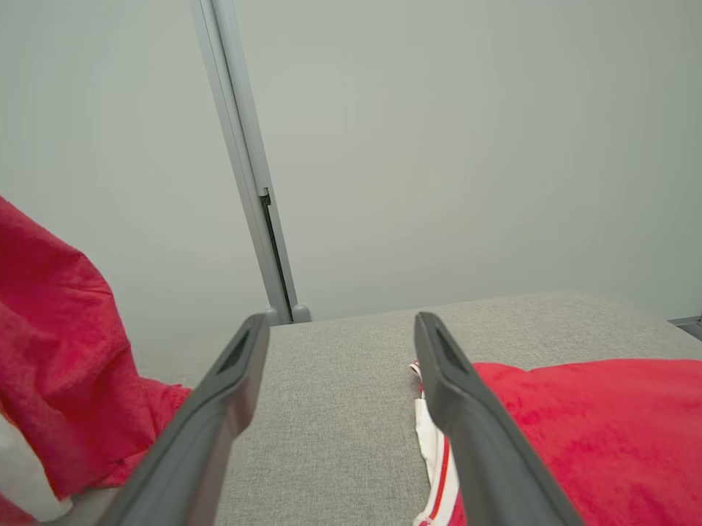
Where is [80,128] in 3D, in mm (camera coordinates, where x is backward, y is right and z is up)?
(-651, -518, 257)

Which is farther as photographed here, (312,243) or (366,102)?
(312,243)

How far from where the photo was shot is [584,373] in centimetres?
29.0

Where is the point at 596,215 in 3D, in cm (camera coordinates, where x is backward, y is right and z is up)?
(-74.7, 49.7, 9.6)

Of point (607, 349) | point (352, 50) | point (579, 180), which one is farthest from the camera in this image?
point (579, 180)

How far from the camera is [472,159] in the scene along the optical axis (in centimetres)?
70.4

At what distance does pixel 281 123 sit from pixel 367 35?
0.213 metres

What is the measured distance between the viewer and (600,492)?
199 millimetres

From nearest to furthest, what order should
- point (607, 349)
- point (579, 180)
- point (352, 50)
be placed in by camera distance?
point (607, 349), point (352, 50), point (579, 180)

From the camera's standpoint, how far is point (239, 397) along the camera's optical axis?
0.081m

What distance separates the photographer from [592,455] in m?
0.221

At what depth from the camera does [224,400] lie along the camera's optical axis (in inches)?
3.03

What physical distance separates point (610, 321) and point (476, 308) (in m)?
0.138

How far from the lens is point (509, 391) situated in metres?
0.281

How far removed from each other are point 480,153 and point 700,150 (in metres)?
0.434

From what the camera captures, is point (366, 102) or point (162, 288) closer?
point (366, 102)

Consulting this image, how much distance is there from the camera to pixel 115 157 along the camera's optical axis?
2.211ft

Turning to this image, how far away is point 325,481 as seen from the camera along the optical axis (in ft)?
0.789

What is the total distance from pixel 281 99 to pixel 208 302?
1.491ft

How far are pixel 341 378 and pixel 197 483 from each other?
290mm

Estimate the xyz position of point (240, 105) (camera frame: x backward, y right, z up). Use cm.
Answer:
(-65.9, -20.7, 29.4)

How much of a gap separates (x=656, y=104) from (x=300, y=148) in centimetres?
66.8

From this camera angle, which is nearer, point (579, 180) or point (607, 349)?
point (607, 349)
